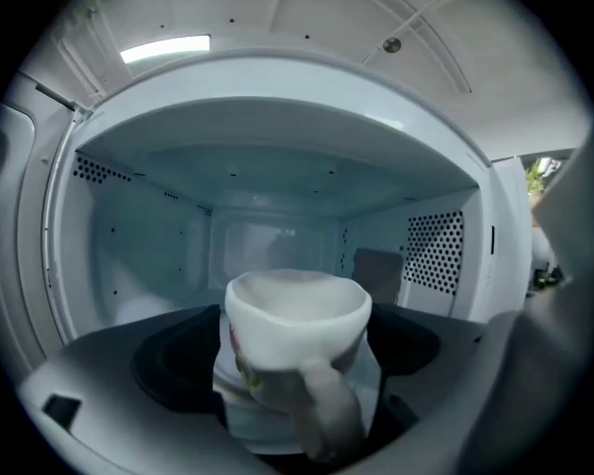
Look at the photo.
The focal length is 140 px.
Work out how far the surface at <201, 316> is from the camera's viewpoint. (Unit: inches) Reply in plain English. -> 2.8 in.
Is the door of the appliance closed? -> No, it is open.
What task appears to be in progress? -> A cup appears to be in the process of being placed into or removed from a microwave oven.
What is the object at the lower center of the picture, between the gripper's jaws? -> A white cup with a handle.
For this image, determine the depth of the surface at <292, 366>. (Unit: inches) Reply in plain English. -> I'd say 2.5 in.
